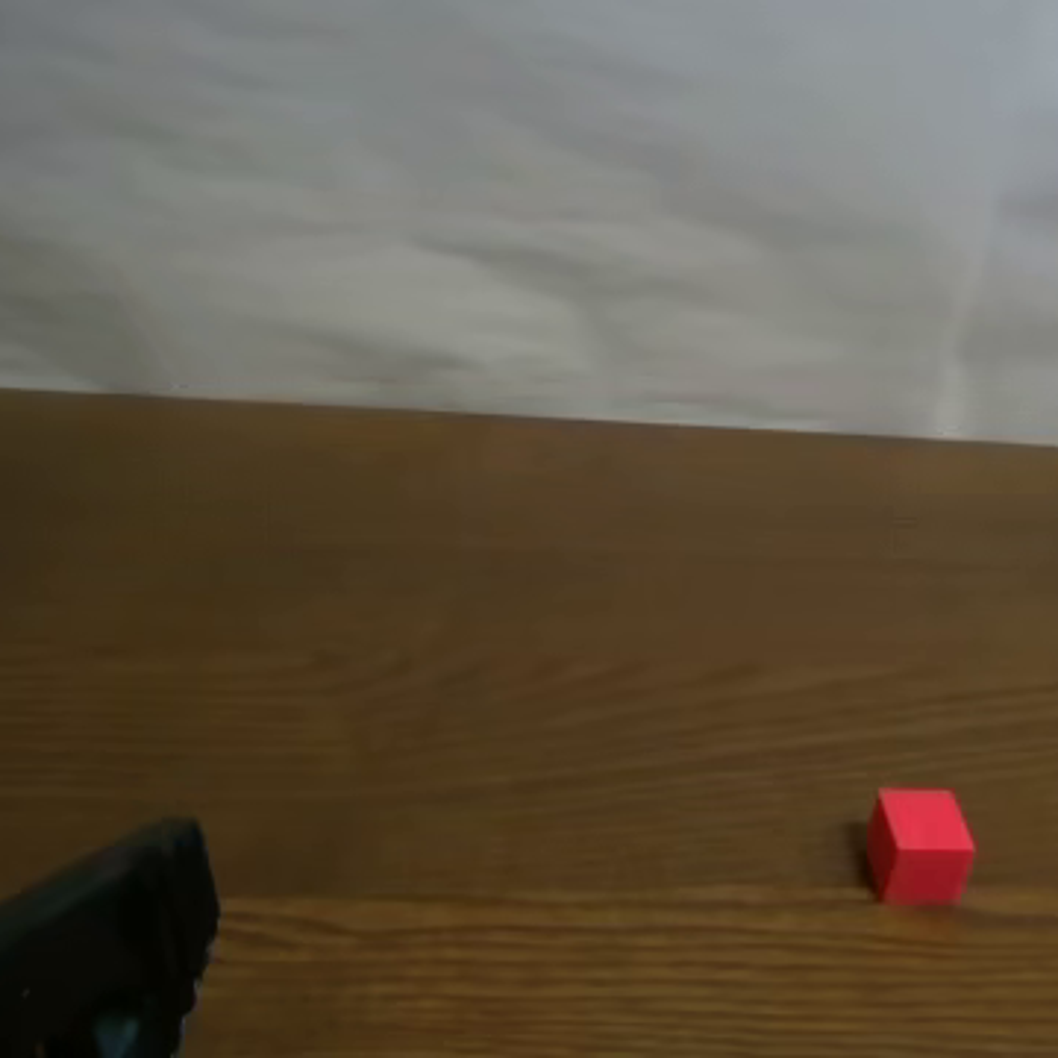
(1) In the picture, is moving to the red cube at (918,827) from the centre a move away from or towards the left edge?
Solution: away from
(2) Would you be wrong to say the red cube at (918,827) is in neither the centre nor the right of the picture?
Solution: yes
